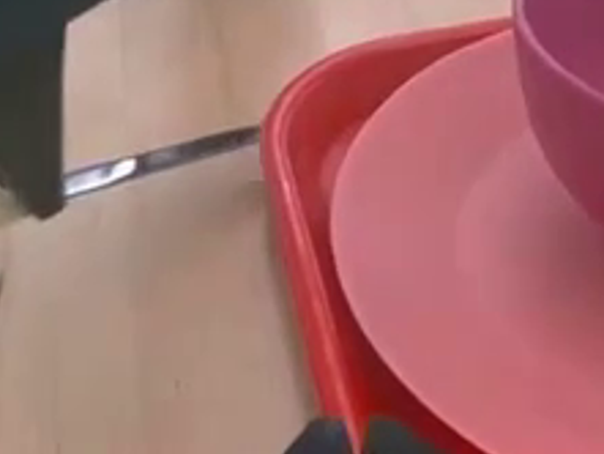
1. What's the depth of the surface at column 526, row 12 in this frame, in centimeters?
Around 27.0 cm.
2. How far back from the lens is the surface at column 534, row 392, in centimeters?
Around 25.2 cm.
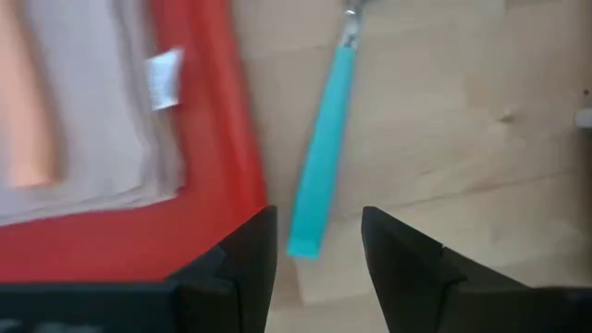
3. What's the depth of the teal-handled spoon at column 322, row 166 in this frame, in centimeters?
Around 15.9 cm.
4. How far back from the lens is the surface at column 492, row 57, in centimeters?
Around 16.0 cm.
